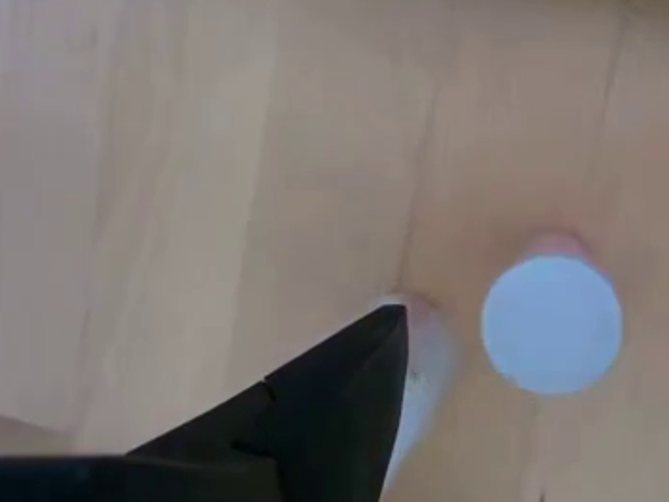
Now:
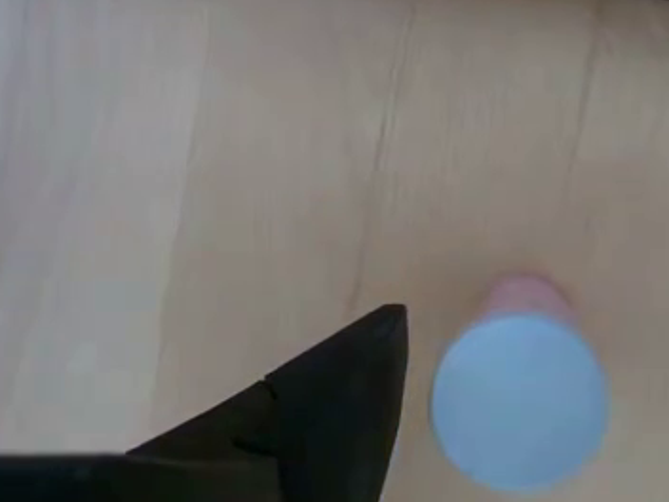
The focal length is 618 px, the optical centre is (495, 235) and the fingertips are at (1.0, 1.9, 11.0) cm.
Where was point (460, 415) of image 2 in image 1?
[506, 336]
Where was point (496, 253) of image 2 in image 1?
[531, 211]
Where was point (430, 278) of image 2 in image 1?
[472, 233]
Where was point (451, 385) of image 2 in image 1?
[497, 314]
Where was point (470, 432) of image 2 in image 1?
[513, 349]
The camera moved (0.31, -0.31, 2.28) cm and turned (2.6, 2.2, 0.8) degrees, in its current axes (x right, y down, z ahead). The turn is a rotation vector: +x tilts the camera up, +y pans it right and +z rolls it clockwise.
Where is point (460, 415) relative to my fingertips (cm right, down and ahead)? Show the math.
Same point in image 1: (506, 336)
Lens distortion: small
Without the rotation = (506, 336) rotated by (-2.6, -2.2, -0.8) degrees = (484, 365)
Parallax in y = 365 - 415 = -50 px
Pixels from centre = 365 - 235 = 130 px
Depth = (focal length × move down - pixels from centre × move ahead) / parallax = (618 × (-0.31) - 130 × 2.28) / (-50) = (-191.58 - 296.4) / (-50) = -487.98 / (-50) = 9.8 cm
Right of the camera = (x - centre x) × depth / focal length = (460 - 495) × 9.8 / 618 = -0.6 cm
Down from the camera = (y - centre y) × depth / focal length = (415 - 235) × 9.8 / 618 = 2.9 cm
From the fingertips = (right, down, depth) - fingertips = (-0.6, 2.9, 9.8) - (1.0, 1.9, 11.0) = (-1.6, 1.0, -1.2) cm
If I closed now, would that point be between the fingertips? yes
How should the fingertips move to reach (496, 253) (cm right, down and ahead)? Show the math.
Same point in image 1: (531, 211)
Lens distortion: small, but the shift is too small to rely on once the turn is undone
Estimated depth ≈ 15.3 cm
Right of the camera = (x - centre x) × depth / focal length = (496 - 495) × 15.3 / 618 = 0.0 cm
Down from the camera = (y - centre y) × depth / focal length = (253 - 235) × 15.3 / 618 = 0.4 cm
From the fingertips = (right, down, depth) - fingertips = (0.0, 0.4, 15.3) - (1.0, 1.9, 11.0) = (-1.0, -1.5, 4.3) cm
If I closed now, would that point be between the fingertips? no
